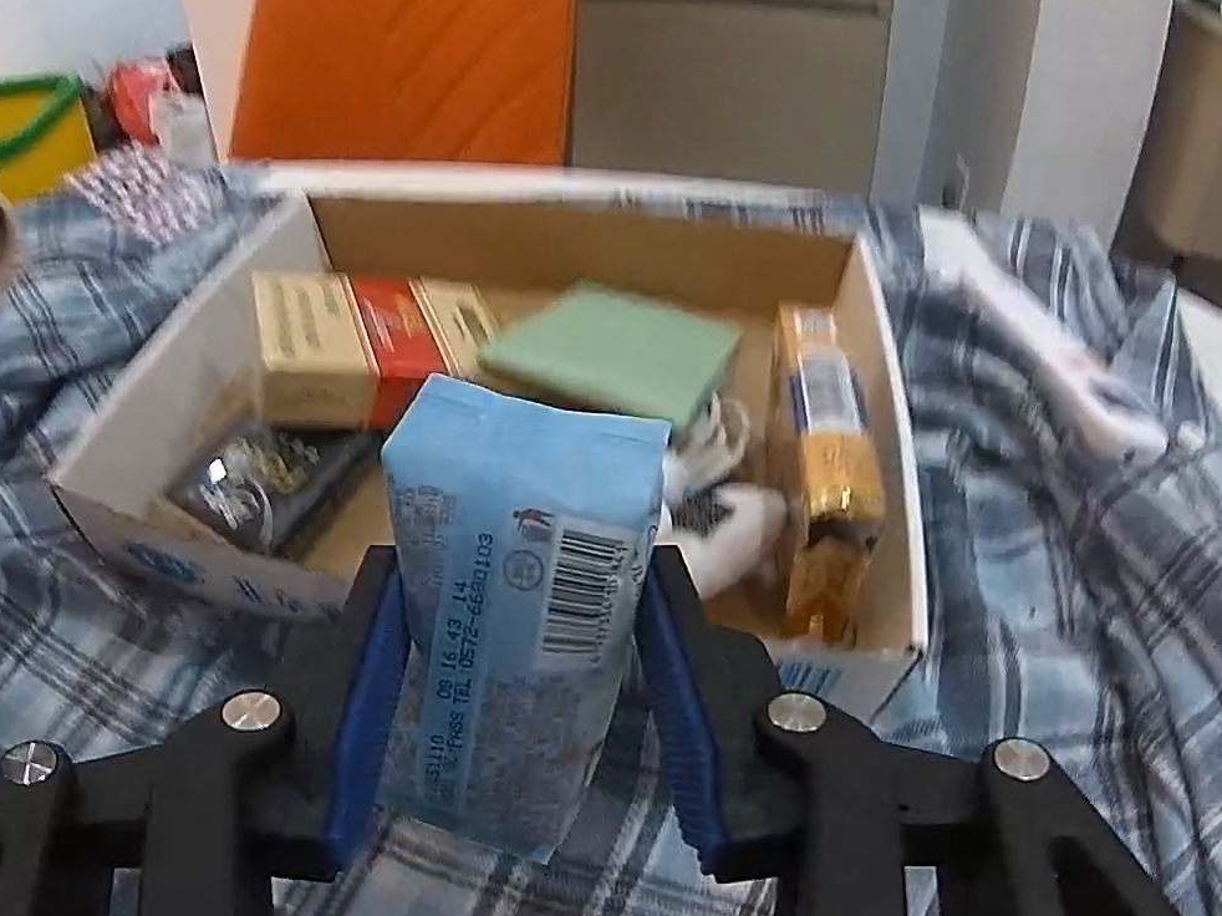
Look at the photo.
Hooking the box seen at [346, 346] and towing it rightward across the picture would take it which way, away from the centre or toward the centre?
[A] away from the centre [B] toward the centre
B
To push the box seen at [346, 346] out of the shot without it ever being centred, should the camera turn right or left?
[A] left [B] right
B
